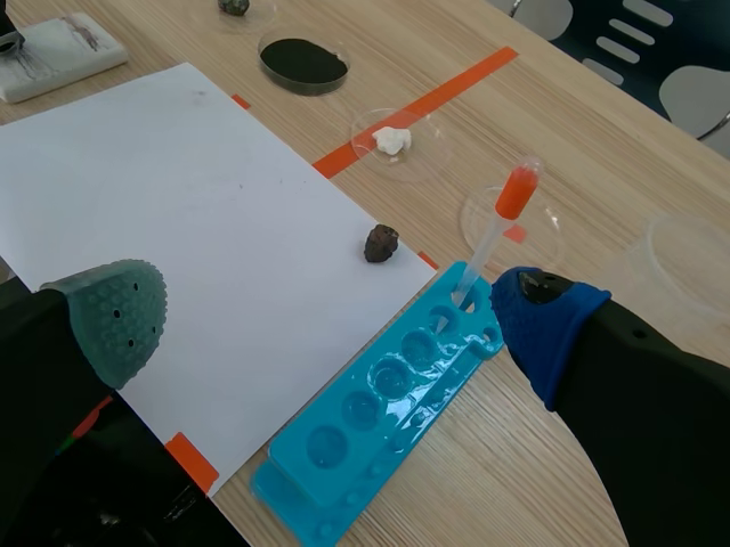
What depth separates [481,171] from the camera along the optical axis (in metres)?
0.406

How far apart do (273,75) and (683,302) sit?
37.0cm

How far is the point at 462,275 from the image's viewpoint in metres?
0.252

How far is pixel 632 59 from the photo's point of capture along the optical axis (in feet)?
3.404

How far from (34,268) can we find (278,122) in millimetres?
211

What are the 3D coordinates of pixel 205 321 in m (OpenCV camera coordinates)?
(-0.105, 0.032, 0.282)

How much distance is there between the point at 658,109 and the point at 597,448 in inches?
49.94

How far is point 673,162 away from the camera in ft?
1.562

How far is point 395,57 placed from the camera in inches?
18.36

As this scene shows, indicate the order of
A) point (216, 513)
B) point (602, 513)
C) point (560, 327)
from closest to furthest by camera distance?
point (560, 327)
point (216, 513)
point (602, 513)

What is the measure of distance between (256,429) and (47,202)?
211 mm

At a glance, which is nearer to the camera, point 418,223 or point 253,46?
point 418,223

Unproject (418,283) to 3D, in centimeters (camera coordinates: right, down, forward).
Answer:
(3.4, 0.9, 33.0)

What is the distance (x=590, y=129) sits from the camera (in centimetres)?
47.5

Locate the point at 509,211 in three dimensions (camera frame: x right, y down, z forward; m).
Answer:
(0.058, -0.025, 0.190)

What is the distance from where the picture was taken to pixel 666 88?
104.3cm

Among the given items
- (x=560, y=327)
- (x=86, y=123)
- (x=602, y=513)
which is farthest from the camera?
(x=86, y=123)

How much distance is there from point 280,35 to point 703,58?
0.985m

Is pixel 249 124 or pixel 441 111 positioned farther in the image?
pixel 441 111

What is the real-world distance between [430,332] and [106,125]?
0.979 feet

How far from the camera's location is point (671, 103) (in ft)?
3.469

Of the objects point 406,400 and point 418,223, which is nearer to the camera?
point 406,400

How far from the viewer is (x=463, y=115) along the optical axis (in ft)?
1.444
